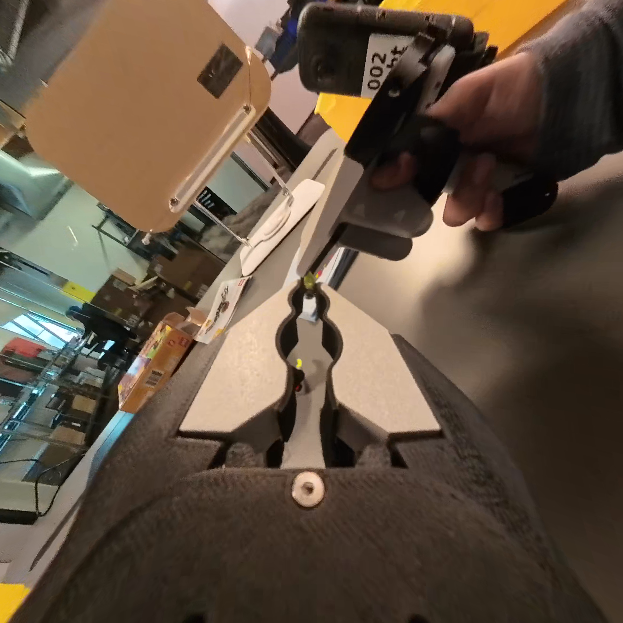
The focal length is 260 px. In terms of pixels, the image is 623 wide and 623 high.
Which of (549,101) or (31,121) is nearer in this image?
(549,101)

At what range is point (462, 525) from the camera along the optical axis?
4.6 cm

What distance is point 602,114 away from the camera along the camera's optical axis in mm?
125

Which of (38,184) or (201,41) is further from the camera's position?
(38,184)

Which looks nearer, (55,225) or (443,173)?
(443,173)

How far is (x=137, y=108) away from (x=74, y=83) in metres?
0.084

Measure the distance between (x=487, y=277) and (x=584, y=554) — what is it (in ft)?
0.451

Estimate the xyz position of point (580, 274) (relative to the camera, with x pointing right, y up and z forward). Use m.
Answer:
(0.144, 0.020, 0.140)

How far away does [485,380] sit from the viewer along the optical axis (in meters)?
0.144

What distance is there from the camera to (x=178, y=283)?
264.0 centimetres

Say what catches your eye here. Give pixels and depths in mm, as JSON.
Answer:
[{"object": "lego box", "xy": [154, 367], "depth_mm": 468}]

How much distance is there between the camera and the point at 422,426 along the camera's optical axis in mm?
66

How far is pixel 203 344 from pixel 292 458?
0.326m

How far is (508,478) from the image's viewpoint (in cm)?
5.6

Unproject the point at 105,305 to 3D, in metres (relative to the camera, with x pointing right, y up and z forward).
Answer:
(-2.705, 0.074, 3.428)

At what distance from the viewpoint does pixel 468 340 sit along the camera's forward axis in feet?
0.530

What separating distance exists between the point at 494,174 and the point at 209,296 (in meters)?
0.573

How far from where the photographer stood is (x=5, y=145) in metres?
3.876
